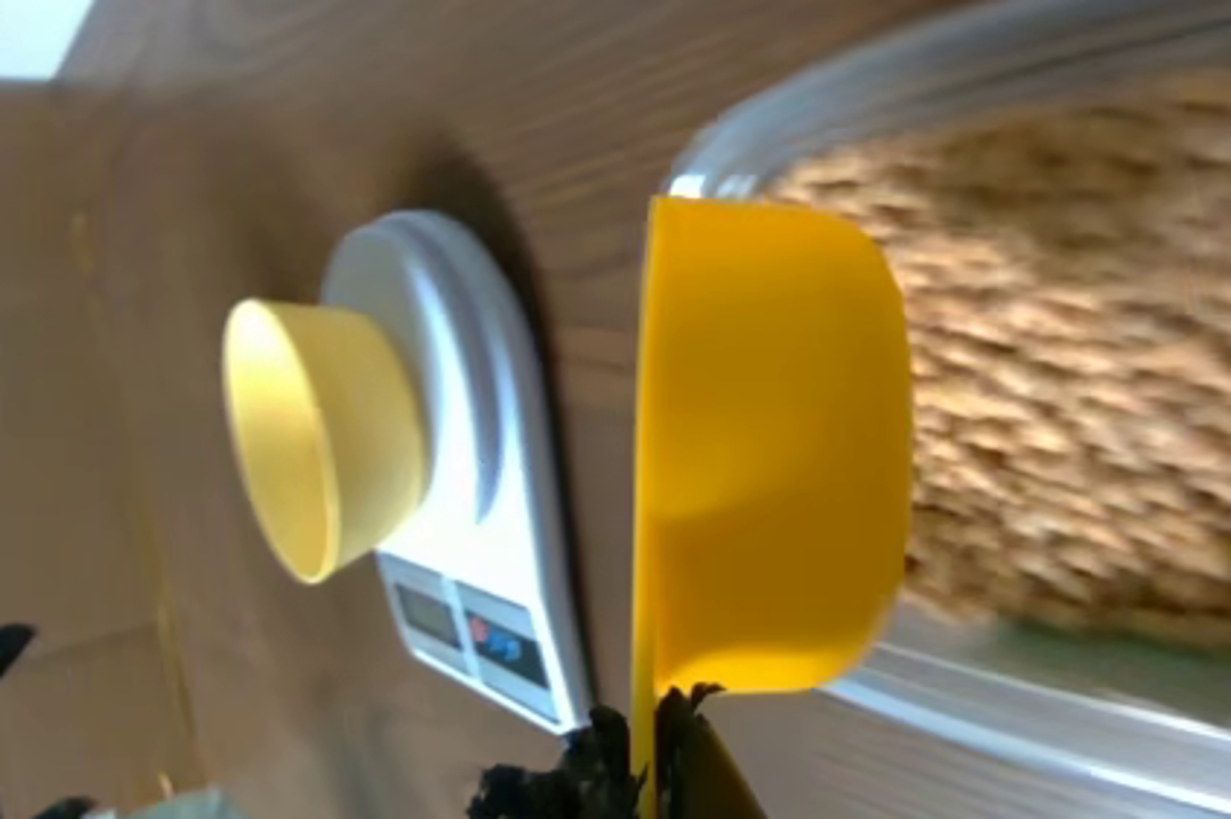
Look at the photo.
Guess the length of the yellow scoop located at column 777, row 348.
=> 2.2 in
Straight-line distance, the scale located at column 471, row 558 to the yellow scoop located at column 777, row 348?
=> 12.5 in
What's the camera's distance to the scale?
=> 16.0 in
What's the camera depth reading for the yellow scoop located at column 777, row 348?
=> 4.2 in
